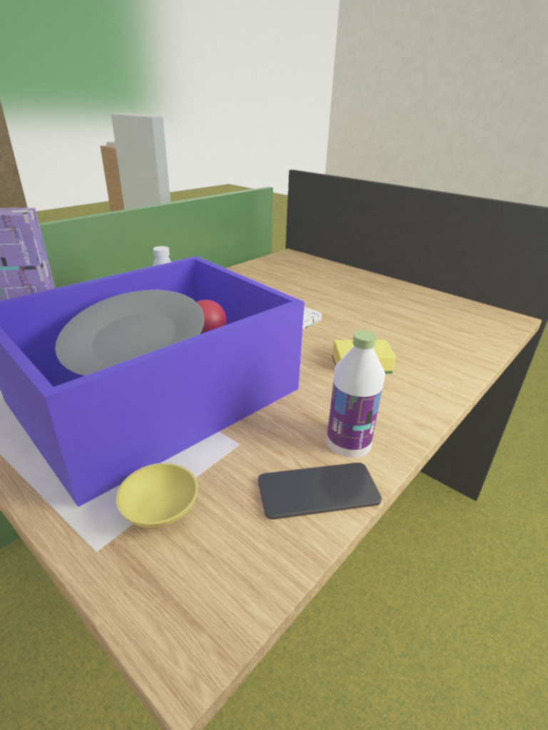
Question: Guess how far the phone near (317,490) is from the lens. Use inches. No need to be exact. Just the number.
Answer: 23

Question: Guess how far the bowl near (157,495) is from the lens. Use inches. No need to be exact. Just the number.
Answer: 22

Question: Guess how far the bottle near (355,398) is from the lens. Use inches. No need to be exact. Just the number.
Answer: 23

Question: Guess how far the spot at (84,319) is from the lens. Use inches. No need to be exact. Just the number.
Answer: 28

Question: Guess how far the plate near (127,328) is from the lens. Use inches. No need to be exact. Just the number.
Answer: 27

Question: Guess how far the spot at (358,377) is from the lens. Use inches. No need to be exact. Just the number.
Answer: 23

